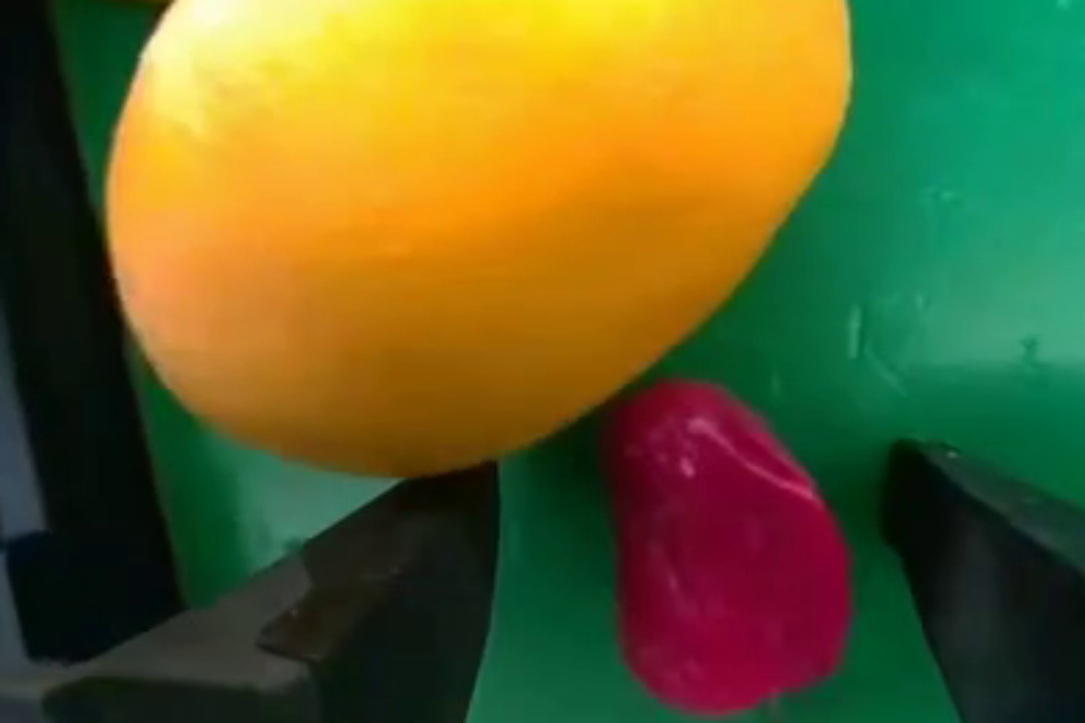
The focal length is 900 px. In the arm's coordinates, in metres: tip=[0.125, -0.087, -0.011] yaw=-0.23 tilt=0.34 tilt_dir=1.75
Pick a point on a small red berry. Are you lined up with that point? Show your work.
Small red berry: at (724, 550)
Where the gripper would land: (703, 475)
Offset right in the image ≈ 0.003 m
Offset up in the image ≈ -0.002 m
Image right, in the arm's axes = (cos(yaw), sin(yaw)) = (cos(-0.23), sin(-0.23)) = (0.974, -0.228)
Image up, in the arm's axes = (-sin(yaw), cos(yaw)) = (0.228, 0.974)
Move = offset right * image right + offset up * image up = 0.003 * (0.974, -0.228) + (-0.002) * (0.228, 0.974) = (0.002, -0.003) m
New position = tip + move = (0.125, -0.087) + (0.002, -0.003) = (0.127, -0.090) m
Distance to move = sqrt(0.002^2 + (-0.003)^2) = 0.004 m
Lined up (within 0.02 m)? 0.004 < 0.02, so yes
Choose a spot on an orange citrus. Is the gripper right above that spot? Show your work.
Orange citrus: at (476, 120)
Where the gripper would land: (703, 475)
Offset right in the image ≈ -0.013 m
Offset up in the image ≈ 0.035 m
Image right, in the arm's axes = (cos(yaw), sin(yaw)) = (cos(-0.23), sin(-0.23)) = (0.974, -0.228)
Image up, in the arm's axes = (-sin(yaw), cos(yaw)) = (0.228, 0.974)
Move = offset right * image right + offset up * image up = -0.013 * (0.974, -0.228) + 0.035 * (0.228, 0.974) = (-0.005, 0.037) m
New position = tip + move = (0.125, -0.087) + (-0.005, 0.037) = (0.120, -0.050) m
Distance to move = sqrt((-0.005)^2 + 0.037^2) = 0.037 m
Lined up (within 0.02 m)? 0.037 >= 0.02, so no
